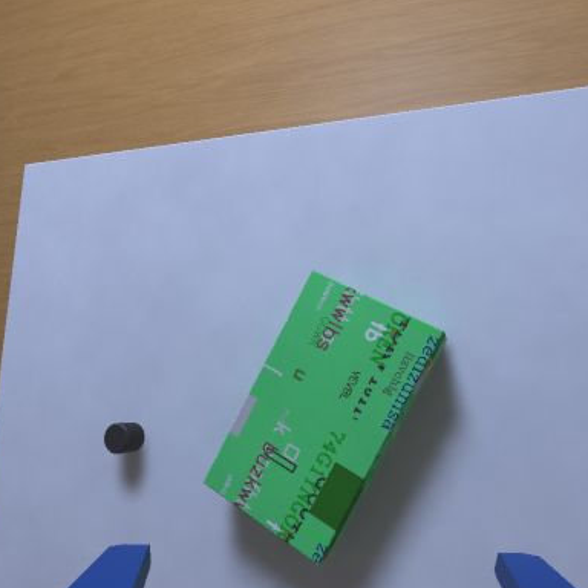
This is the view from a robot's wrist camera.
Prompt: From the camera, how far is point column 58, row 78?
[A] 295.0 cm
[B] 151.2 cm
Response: B

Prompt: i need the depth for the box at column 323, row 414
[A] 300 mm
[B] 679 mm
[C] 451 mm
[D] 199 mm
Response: A

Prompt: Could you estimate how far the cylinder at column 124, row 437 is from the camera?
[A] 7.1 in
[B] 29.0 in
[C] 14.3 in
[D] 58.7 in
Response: C

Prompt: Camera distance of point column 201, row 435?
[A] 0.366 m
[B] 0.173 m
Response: A

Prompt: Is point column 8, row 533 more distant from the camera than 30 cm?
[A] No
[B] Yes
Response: B

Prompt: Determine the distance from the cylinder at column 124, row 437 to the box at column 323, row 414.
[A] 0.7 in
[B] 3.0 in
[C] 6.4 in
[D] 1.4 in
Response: C

